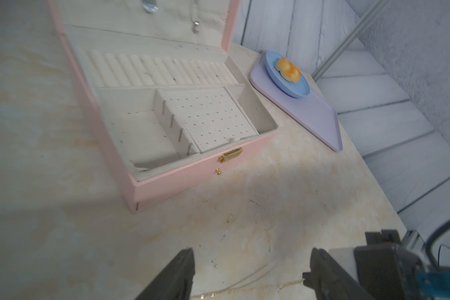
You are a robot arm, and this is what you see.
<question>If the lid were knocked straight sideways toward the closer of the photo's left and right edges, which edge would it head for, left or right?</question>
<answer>Left</answer>
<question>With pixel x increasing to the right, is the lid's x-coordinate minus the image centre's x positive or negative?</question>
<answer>Negative</answer>
